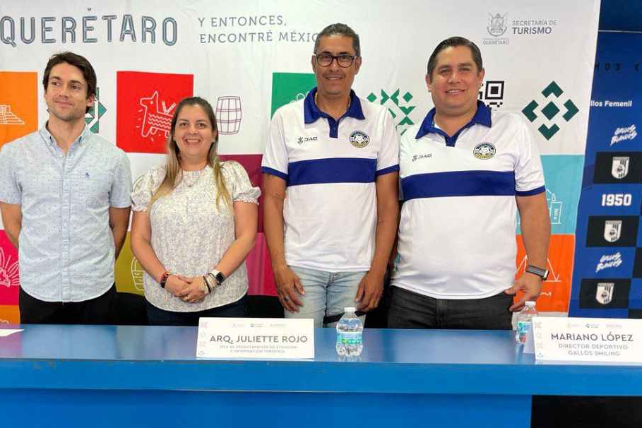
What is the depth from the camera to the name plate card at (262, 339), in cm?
126.5
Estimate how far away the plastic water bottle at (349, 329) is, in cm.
127.8
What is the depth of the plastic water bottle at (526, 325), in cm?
140.0
